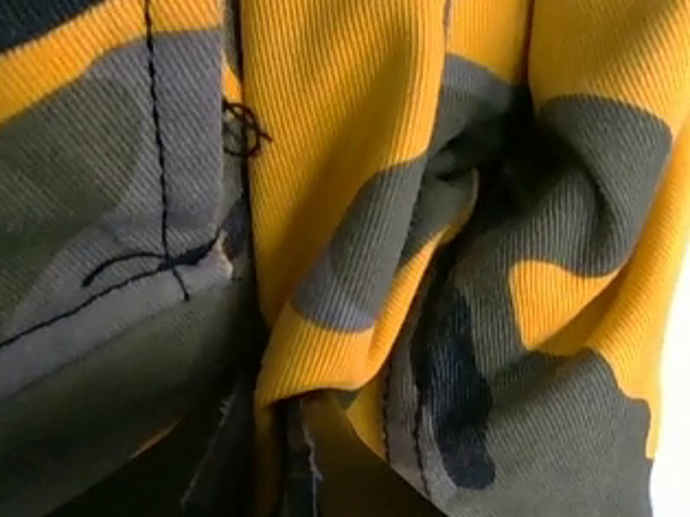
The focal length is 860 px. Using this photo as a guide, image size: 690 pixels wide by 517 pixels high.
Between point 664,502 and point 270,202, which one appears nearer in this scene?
point 270,202

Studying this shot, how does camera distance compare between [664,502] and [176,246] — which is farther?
[664,502]

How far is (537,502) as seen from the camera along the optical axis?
147 mm

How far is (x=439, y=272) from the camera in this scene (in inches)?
5.67

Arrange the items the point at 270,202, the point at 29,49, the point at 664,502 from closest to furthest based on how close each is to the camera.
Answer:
the point at 29,49 → the point at 270,202 → the point at 664,502

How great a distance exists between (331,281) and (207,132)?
28 millimetres

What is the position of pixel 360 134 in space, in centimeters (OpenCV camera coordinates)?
(0.2, -1.8, 12.4)

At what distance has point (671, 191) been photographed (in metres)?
0.147

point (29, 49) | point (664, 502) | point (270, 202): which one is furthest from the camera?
point (664, 502)

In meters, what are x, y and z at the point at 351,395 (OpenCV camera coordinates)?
(0.001, 0.020, 0.125)

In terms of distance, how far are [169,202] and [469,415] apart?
6.2 cm

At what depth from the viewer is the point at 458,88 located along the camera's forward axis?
0.136 metres

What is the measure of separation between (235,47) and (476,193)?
50mm

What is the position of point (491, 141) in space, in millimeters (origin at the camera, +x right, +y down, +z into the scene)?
(24, -20, 146)

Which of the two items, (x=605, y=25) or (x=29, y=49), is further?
(x=605, y=25)

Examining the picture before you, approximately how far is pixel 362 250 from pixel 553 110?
0.040 metres

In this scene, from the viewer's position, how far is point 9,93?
0.097 metres

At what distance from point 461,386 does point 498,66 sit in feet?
0.172

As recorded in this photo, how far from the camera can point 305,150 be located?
125 millimetres

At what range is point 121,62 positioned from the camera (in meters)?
0.104

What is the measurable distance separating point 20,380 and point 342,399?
0.046 meters

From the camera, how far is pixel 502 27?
13.9cm

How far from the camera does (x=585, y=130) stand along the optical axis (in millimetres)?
135
